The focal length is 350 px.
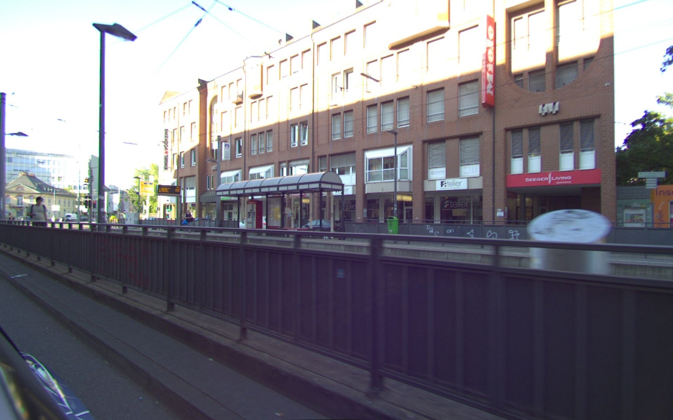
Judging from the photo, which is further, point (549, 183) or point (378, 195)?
point (378, 195)

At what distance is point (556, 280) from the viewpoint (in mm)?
7746

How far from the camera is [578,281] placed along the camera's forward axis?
744 centimetres

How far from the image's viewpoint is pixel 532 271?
8.87m

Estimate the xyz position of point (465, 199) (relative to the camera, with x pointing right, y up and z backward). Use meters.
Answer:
(10.73, 0.74, -27.99)

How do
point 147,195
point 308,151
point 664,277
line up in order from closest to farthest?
point 664,277 < point 308,151 < point 147,195

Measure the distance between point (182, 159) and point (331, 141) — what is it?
26.3 meters

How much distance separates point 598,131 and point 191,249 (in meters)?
20.3

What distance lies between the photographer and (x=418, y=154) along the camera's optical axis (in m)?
23.6

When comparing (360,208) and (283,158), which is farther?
(283,158)

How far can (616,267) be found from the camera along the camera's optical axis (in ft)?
26.5

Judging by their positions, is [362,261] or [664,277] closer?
[664,277]

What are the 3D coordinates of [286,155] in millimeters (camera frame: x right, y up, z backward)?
(-4113, 4788, -32119)

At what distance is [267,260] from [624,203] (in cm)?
1996

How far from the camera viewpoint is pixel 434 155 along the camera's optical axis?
2333 cm

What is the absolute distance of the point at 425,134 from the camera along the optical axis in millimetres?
23283

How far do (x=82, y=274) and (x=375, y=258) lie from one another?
26.2 feet

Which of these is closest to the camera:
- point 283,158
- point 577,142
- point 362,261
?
point 362,261

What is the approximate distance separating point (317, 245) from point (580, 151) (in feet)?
48.3

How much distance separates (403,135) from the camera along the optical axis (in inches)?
961

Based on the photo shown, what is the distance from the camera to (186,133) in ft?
146

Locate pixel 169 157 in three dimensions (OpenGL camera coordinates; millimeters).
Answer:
(-22101, 6818, -47695)

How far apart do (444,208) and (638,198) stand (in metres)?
10.8
